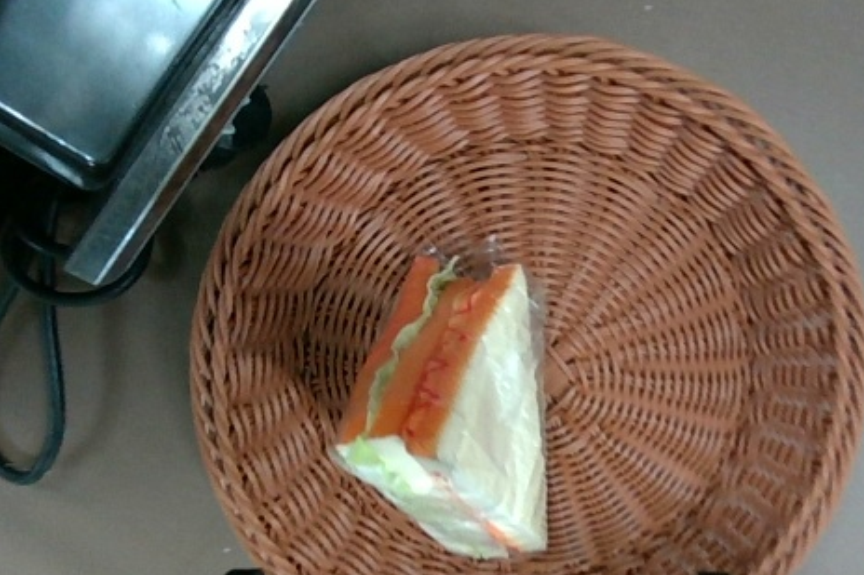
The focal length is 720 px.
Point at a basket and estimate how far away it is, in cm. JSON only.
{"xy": [723, 287], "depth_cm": 34.6}
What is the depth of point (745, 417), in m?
0.358
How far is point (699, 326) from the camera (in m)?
0.347
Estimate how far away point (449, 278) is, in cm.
31.9
